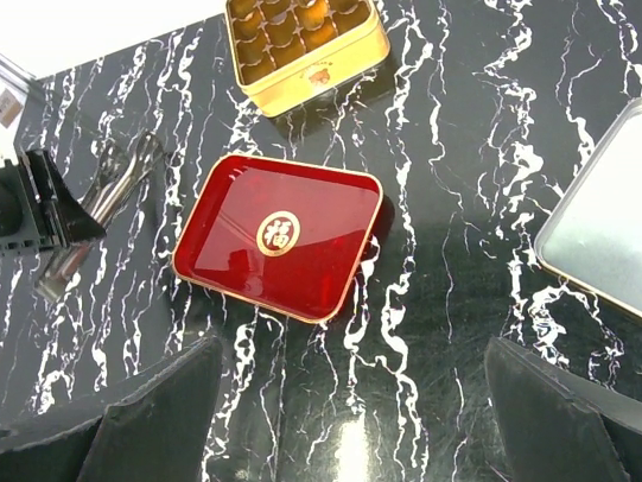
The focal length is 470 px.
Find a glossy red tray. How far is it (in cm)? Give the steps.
Pixel: (277, 230)
Opposite edges: (251, 301), (300, 164)
Span in pixels = √((300 - 251)² + (301 - 164)²) = 145 px
True span ≈ 16.7 cm
Distance = focal length · true span / span in pixels = 470 · 16.7 / 145 = 54.1 cm
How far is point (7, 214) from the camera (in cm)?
42.9
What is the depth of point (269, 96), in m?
0.566
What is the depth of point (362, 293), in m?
0.474
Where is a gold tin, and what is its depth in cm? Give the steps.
Pixel: (341, 35)
Opposite edges: (231, 58), (385, 58)
Span in pixels = 385 - 231 = 154 px
True span ≈ 19.1 cm
Distance = focal length · true span / span in pixels = 470 · 19.1 / 154 = 58.3 cm
